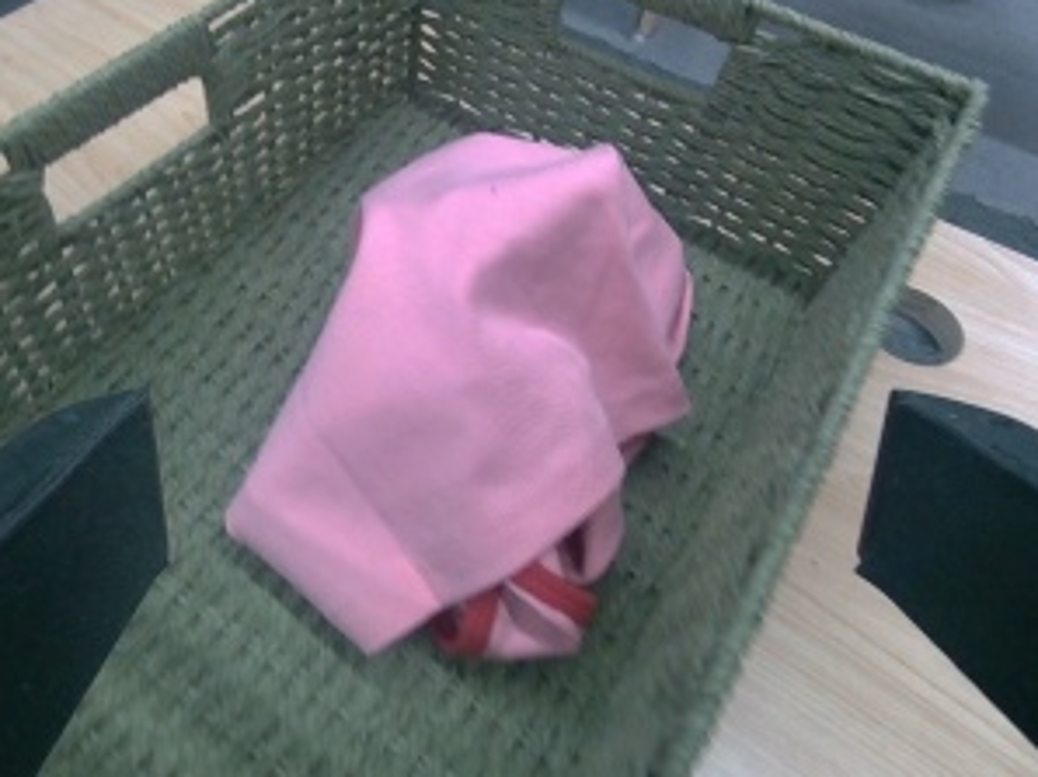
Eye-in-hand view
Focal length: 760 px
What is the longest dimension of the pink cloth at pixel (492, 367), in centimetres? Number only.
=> 18.1
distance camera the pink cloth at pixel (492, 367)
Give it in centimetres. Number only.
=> 23.3
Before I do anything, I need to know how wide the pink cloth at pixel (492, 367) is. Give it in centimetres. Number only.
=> 10.8
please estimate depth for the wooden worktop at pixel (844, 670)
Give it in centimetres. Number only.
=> 27.1
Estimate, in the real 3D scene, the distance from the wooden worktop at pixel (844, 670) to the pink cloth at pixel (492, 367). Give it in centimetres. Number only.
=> 17.3
